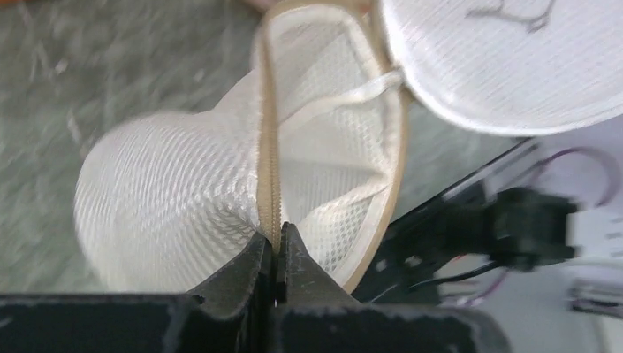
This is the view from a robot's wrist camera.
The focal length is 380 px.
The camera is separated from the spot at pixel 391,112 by 23.8cm.
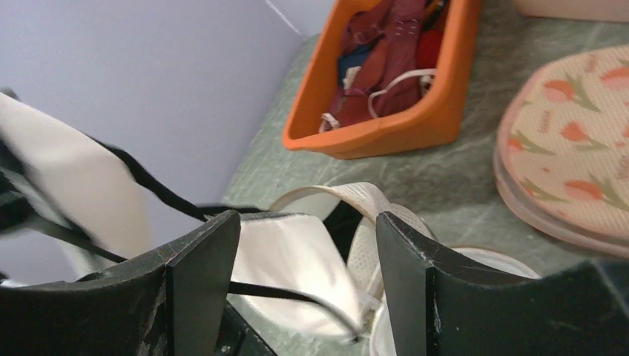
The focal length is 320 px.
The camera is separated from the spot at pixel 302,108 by 53.8cm.
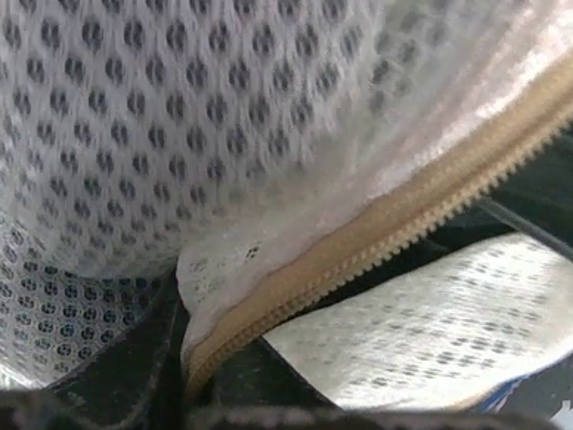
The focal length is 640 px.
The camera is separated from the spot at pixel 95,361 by 8.8cm.
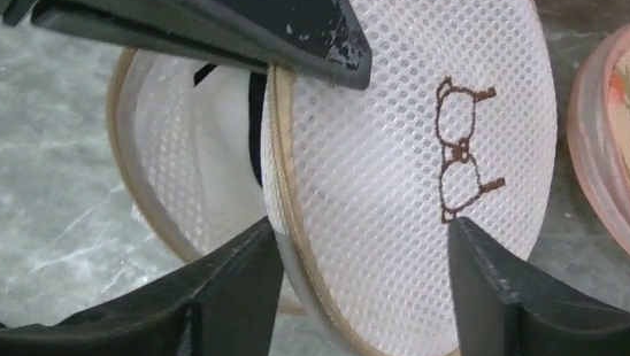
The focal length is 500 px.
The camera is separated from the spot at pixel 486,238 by 11.5cm.
